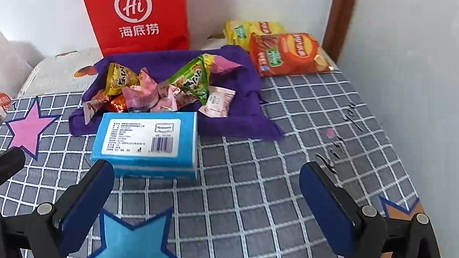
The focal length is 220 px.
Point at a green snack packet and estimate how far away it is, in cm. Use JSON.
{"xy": [191, 79], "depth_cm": 37.9}
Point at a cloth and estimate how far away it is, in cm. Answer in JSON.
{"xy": [245, 121], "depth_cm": 35.3}
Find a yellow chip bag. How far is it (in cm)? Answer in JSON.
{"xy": [237, 32], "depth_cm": 52.7}
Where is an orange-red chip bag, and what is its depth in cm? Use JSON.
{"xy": [285, 53], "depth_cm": 46.8}
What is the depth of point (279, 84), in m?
0.458
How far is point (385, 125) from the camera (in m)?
0.464
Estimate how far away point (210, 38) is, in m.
0.613
